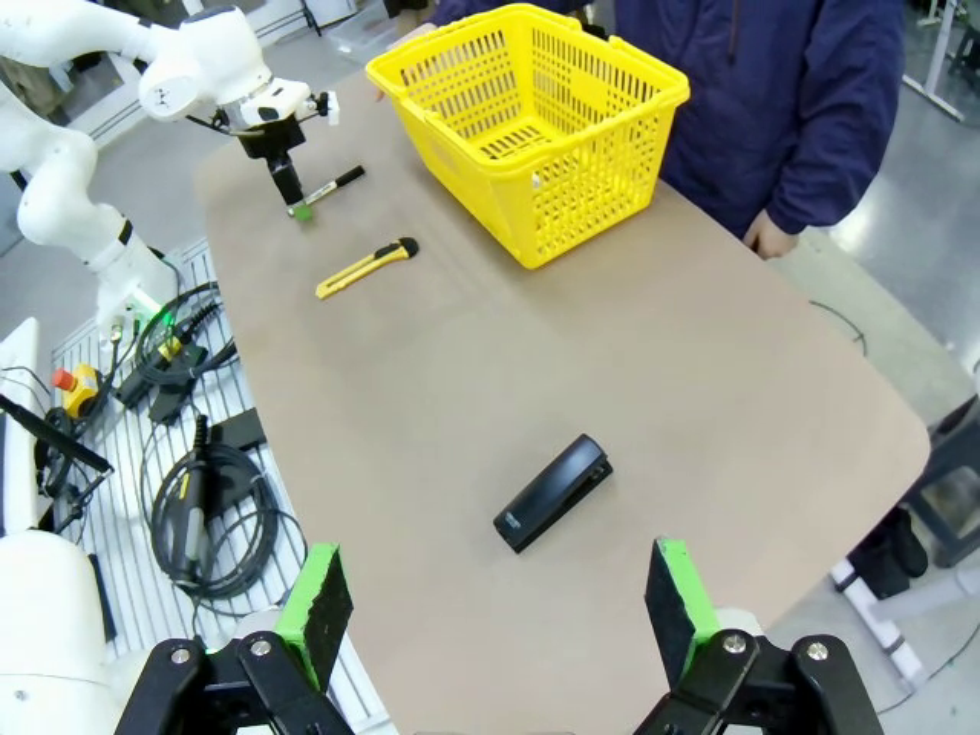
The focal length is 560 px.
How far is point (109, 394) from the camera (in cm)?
88.9
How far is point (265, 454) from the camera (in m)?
0.753
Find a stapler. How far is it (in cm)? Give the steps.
Pixel: (552, 490)
Edges: (502, 537), (601, 449)
Apparent size = √((601 − 502)² + (537 − 449)²) = 132 px
Physical size ≈ 11.2 cm
Depth = focal length × physical size / apparent size = 560 × 11.2 / 132 = 47.5 cm
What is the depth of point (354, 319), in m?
0.662
